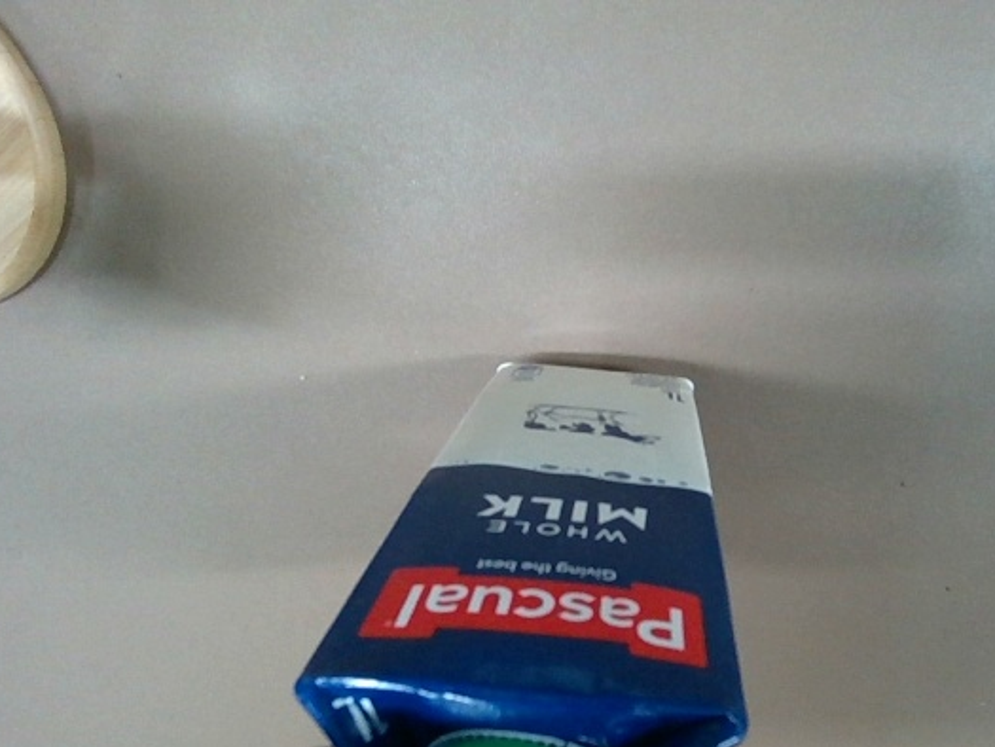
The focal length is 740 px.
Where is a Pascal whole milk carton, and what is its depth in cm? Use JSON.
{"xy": [520, 677], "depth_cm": 11.3}
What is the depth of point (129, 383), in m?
0.321
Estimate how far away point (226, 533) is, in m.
0.344
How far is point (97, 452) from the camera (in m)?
0.332
